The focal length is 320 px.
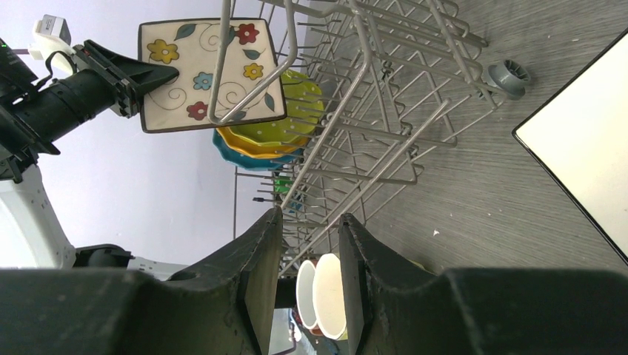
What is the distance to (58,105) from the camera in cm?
39.8

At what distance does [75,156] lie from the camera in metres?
0.76

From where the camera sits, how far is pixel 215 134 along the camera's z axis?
0.62 metres

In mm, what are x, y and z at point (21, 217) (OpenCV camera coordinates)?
(-401, 54, 432)

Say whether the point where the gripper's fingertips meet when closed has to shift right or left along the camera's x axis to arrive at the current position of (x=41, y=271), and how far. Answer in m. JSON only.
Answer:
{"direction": "left", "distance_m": 0.026}

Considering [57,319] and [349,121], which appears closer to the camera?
[57,319]

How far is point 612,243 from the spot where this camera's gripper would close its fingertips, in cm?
19.0

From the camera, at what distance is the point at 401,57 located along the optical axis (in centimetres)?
43.5

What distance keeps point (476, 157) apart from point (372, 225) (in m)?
0.20

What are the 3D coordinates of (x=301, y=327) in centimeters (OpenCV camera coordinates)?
(-3.1, 30.7, 65.8)

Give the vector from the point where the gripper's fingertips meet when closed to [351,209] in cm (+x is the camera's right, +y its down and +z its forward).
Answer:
(6.1, 3.4, 37.4)

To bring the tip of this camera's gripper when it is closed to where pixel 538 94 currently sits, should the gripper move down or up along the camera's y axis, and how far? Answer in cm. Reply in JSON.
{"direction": "up", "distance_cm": 8.5}

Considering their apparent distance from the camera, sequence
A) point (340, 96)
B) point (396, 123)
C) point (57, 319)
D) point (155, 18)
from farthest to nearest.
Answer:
point (155, 18) → point (340, 96) → point (396, 123) → point (57, 319)

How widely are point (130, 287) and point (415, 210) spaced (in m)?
0.38

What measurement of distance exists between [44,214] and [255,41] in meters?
0.41

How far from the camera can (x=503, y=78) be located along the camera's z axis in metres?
0.25

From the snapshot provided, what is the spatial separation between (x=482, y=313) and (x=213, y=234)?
3.068ft

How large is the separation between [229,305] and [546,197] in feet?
0.88

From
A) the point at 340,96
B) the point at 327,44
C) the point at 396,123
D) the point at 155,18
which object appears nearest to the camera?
the point at 396,123

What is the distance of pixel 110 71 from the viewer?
1.408ft

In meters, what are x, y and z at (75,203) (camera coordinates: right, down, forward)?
(-0.585, 0.060, 0.770)

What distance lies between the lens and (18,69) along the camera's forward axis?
36.8cm

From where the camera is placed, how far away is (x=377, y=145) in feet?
1.54

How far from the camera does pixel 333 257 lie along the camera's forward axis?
0.33m

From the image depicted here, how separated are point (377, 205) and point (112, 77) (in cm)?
40.1

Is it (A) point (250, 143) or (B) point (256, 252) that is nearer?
(B) point (256, 252)

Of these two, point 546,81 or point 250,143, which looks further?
point 250,143
